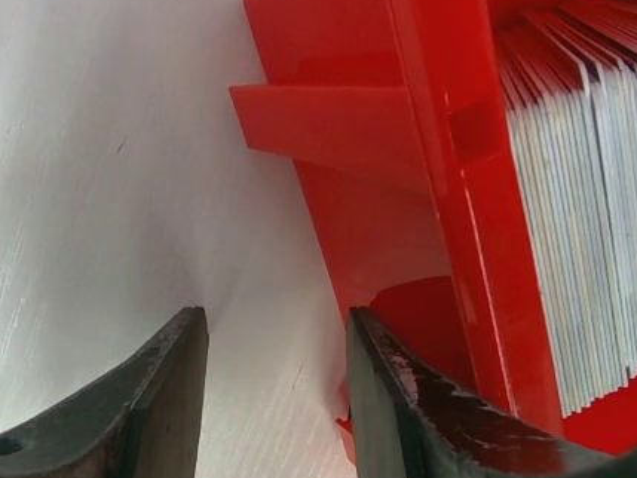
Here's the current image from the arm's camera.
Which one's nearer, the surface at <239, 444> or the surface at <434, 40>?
the surface at <434, 40>
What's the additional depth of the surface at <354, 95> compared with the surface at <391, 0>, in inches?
1.0 inches
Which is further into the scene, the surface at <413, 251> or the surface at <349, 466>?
the surface at <349, 466>
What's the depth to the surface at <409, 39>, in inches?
3.0 inches
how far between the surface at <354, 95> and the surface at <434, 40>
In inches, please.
1.0 inches
